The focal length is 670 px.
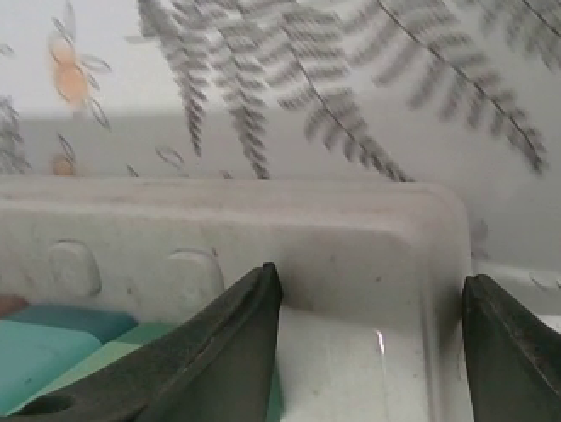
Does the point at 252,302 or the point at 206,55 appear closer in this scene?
the point at 252,302

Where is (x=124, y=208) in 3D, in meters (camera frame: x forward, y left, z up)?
(0.176, 0.039, 0.001)

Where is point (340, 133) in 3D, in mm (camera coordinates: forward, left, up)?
(167, -15, 19)

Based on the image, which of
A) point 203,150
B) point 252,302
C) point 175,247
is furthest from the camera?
point 203,150

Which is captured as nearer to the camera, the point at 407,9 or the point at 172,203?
the point at 407,9

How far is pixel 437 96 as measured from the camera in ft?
0.492

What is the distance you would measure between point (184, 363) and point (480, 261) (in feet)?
0.288

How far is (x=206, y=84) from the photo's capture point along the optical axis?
18.5 cm

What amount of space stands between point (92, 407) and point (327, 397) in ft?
0.279

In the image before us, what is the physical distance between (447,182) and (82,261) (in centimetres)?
10.0

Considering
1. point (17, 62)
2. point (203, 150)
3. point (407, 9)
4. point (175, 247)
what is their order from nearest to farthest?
point (407, 9) < point (175, 247) < point (203, 150) < point (17, 62)

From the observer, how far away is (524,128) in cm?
14.1

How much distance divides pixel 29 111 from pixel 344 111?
0.377ft

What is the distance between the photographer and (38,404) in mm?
81

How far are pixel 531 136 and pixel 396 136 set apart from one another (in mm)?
32

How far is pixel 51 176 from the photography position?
23.0 centimetres

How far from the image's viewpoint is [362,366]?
147 mm

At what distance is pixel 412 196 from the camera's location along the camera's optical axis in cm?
14.9

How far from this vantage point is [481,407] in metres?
0.116

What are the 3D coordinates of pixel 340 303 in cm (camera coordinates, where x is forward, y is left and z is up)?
(14.5, -1.3, -2.0)

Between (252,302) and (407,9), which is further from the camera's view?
(407,9)

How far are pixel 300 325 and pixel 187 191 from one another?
5.2cm

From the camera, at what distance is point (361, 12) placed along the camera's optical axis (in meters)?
0.154
